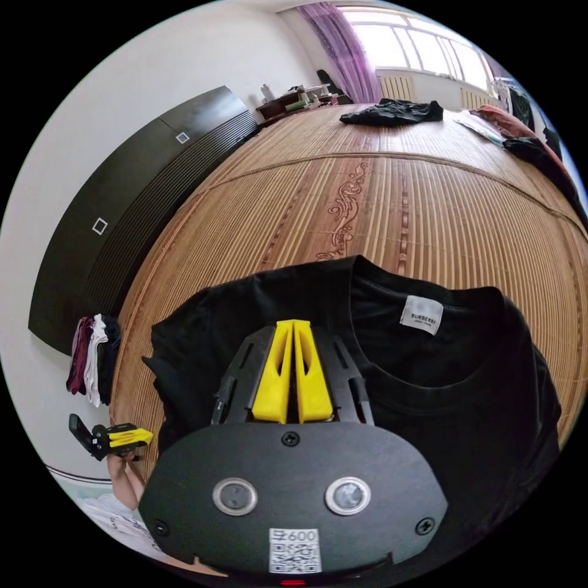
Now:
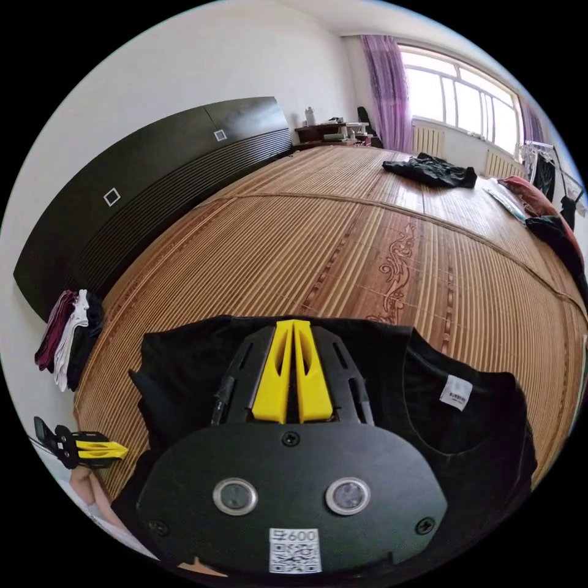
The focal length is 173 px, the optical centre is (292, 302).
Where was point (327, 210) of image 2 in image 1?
[283, 175]
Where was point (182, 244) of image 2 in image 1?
[170, 244]
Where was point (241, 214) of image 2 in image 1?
[213, 202]
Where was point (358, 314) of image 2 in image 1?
[308, 255]
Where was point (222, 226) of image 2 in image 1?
[199, 218]
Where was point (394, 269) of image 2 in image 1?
[343, 208]
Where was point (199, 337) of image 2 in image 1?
[190, 311]
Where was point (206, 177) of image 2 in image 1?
[181, 179]
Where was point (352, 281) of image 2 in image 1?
[303, 229]
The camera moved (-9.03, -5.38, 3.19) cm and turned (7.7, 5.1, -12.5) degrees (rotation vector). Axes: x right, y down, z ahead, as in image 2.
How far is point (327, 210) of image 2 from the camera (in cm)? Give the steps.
Match in image 1: (283, 175)
Lens distortion: too large to triangulate
Depth ≈ 44.0 cm
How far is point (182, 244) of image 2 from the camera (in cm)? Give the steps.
Match in image 1: (170, 244)
Lens distortion: too large to triangulate
Depth ≈ 54.6 cm
